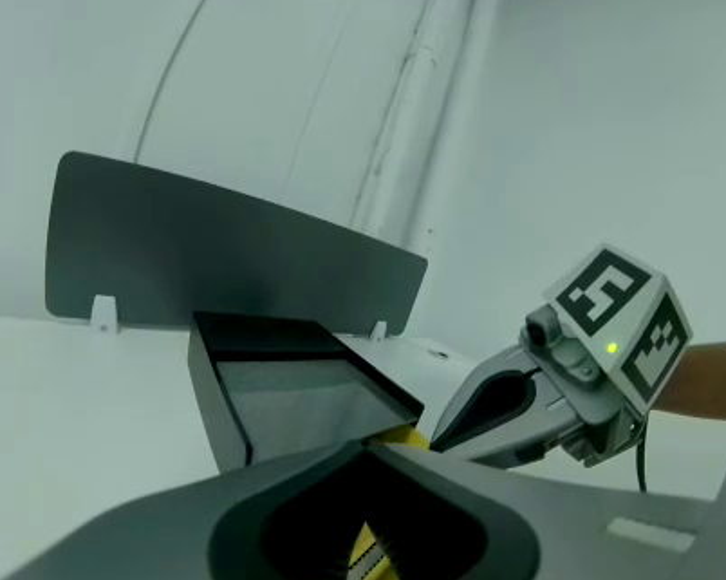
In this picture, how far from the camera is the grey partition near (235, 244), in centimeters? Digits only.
42.7
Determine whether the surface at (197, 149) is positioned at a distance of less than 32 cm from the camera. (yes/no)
no
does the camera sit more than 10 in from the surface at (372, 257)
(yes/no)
yes
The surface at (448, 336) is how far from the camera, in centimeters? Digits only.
92.8
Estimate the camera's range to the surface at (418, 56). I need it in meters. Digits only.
0.600
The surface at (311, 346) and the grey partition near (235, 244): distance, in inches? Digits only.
8.6
